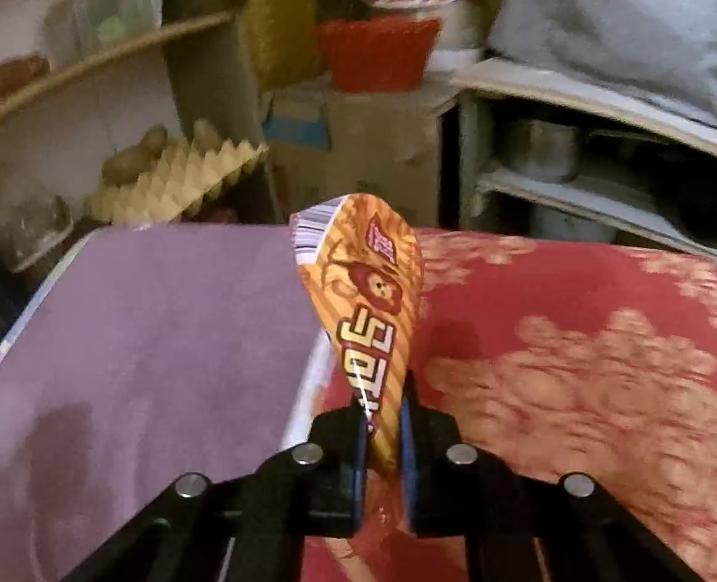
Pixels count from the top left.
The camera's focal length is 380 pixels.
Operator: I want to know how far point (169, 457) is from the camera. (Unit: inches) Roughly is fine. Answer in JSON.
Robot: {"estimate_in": 7}
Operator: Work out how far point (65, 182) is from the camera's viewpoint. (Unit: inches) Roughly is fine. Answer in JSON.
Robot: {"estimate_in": 22}
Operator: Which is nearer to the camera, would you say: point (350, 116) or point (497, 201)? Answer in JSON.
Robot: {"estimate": "point (350, 116)"}
